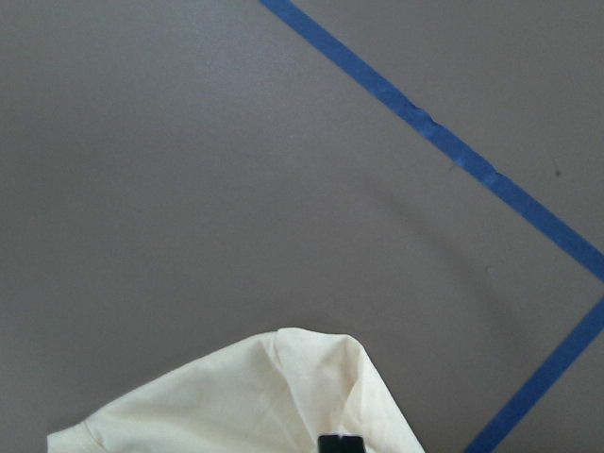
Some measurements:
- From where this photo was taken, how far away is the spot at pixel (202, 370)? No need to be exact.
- 22 centimeters
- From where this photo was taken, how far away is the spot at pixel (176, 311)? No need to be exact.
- 23 centimeters
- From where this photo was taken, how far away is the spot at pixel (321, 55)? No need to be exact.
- 22 centimeters
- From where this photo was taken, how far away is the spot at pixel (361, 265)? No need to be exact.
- 22 centimeters
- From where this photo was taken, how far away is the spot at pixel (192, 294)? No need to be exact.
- 22 centimeters
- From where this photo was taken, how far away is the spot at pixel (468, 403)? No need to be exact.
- 21 centimeters
